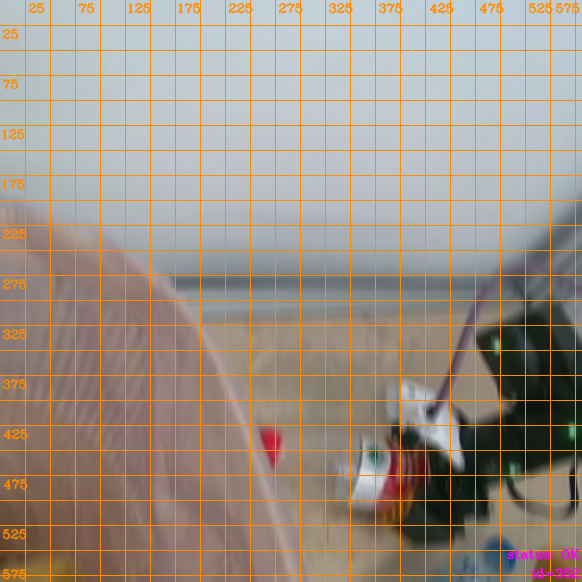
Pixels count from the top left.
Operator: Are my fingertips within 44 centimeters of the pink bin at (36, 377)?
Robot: Yes.
